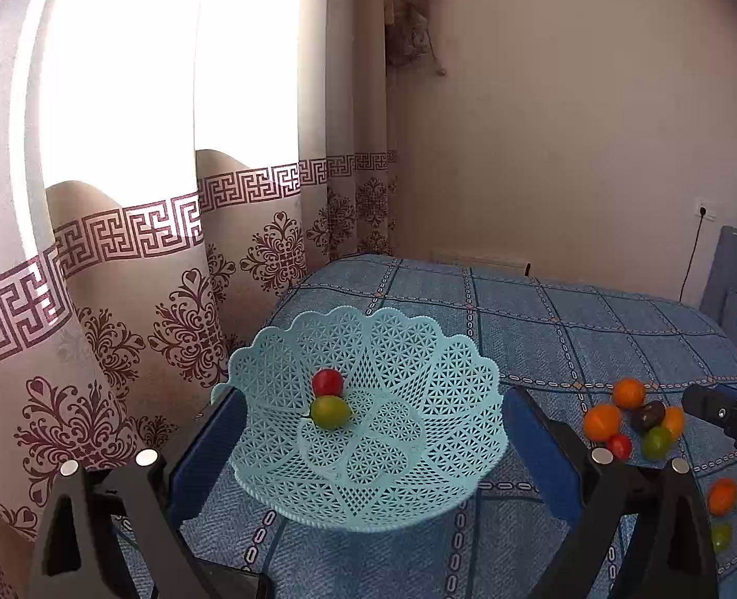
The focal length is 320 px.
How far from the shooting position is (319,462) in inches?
8.75

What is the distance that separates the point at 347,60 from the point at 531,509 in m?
0.797

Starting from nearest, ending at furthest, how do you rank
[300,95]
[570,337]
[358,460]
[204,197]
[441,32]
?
[358,460]
[570,337]
[204,197]
[300,95]
[441,32]

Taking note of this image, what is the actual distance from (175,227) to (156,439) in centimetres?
28.9

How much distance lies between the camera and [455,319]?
1.287ft

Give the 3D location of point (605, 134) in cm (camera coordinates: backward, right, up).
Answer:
(-90.3, 96.4, 67.5)

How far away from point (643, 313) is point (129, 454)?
735 mm

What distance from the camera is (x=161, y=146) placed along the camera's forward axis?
21.8cm

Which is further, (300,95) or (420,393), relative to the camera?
(300,95)

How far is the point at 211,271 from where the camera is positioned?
0.439m

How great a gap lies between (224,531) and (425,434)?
0.584ft

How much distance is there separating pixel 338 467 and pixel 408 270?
1.250ft

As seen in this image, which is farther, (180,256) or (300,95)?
(300,95)

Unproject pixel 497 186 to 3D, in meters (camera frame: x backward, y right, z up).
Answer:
(-1.142, 0.513, 0.448)

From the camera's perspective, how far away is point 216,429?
0.083 m

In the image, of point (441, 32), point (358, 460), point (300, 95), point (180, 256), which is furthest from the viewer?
point (441, 32)

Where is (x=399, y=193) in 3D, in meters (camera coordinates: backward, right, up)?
(-1.254, 0.125, 0.432)

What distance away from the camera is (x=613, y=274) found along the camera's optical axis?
1.132 m

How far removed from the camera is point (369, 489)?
20.3cm

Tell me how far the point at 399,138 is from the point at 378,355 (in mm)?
1090

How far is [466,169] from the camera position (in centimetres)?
114.4

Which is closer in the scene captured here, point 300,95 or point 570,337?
point 570,337

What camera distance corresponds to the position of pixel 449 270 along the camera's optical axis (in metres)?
0.554
